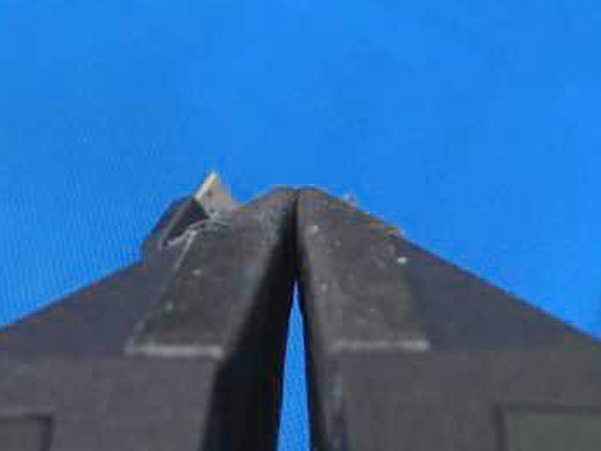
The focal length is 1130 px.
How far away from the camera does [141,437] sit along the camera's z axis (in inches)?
2.86

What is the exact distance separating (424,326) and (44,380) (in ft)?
0.101

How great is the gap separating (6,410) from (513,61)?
28.6 centimetres

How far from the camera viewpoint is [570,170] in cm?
31.8

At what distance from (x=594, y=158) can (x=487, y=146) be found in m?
0.033

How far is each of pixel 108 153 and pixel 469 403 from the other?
0.728ft

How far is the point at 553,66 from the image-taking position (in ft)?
1.127

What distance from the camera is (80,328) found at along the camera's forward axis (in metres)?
0.089

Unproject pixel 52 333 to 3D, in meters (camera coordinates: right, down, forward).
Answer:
(-0.019, 0.008, 0.088)

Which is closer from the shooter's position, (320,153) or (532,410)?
(532,410)

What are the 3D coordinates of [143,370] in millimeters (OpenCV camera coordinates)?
(-11, 10, 79)

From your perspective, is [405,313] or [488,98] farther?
[488,98]

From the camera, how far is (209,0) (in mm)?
330

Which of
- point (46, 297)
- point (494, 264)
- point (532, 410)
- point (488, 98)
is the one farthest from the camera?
point (488, 98)

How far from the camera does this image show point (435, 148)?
12.31 inches

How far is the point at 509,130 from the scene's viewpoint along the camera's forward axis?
32.3cm

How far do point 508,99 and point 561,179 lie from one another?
3.1cm

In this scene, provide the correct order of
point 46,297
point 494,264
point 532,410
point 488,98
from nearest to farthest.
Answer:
point 532,410
point 46,297
point 494,264
point 488,98

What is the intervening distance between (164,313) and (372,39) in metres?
0.250

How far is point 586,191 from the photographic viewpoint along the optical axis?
315 millimetres

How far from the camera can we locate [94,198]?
279 millimetres

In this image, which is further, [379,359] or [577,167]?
[577,167]

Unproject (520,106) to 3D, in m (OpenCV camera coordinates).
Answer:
(0.064, -0.035, 0.330)
